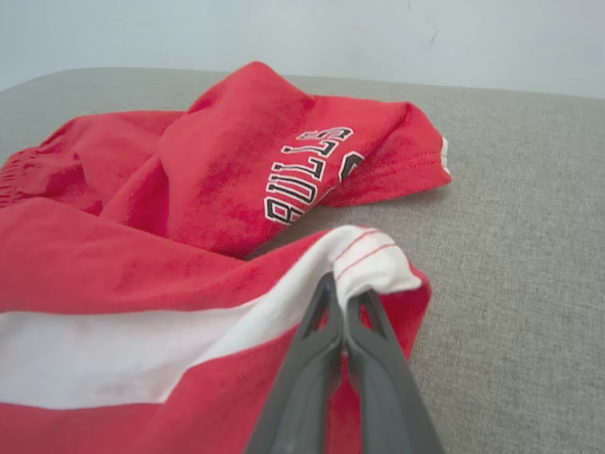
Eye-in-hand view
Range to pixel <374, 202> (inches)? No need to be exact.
8 inches
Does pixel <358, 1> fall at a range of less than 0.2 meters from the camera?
No
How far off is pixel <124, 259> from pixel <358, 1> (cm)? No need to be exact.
48 centimeters
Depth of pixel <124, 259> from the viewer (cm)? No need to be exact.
15 centimeters
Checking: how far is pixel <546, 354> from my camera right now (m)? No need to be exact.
0.13 meters
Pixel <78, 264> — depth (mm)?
142 millimeters
